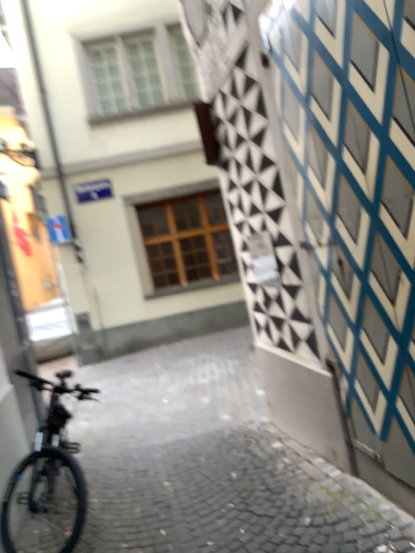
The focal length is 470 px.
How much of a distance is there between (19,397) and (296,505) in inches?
88.9

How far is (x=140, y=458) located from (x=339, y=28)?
3.53m

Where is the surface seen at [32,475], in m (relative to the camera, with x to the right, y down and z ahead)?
(-1.02, 1.16, 2.71)

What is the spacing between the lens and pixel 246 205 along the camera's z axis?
3684mm

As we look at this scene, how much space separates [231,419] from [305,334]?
1.69 meters

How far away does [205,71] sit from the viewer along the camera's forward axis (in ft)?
12.7

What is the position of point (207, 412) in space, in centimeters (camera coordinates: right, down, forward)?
(-1, 142, 481)

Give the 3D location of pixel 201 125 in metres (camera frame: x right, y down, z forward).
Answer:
(-0.07, -1.35, 4.21)

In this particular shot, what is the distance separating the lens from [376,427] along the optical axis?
2.44 meters

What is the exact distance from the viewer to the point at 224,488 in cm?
314

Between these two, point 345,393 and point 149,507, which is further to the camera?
point 149,507

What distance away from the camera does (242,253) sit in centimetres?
400

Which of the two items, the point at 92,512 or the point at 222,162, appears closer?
the point at 92,512

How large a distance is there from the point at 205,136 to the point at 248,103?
1051 mm

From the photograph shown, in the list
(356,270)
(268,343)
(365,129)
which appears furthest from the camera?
(268,343)

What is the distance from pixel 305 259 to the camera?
2.88 meters

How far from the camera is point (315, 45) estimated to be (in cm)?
219

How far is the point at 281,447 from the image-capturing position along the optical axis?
11.7 ft

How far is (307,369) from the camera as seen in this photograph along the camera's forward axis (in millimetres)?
3205

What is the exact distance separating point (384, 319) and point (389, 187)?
627mm

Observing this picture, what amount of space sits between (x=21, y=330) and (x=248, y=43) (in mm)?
3497

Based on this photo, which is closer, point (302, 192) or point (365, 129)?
point (365, 129)

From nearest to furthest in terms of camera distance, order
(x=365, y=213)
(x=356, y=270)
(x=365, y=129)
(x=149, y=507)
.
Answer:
1. (x=365, y=129)
2. (x=365, y=213)
3. (x=356, y=270)
4. (x=149, y=507)
